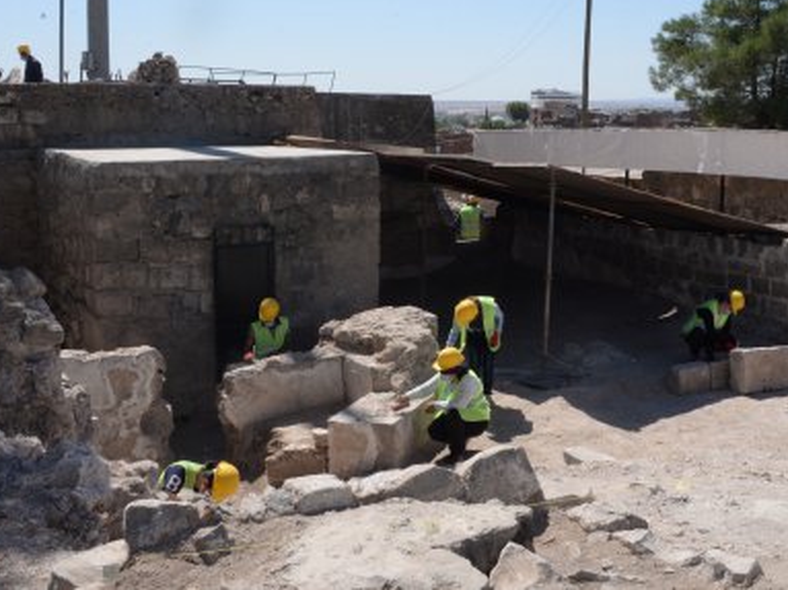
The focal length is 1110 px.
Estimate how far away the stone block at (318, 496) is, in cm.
541.6
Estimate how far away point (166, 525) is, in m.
4.617
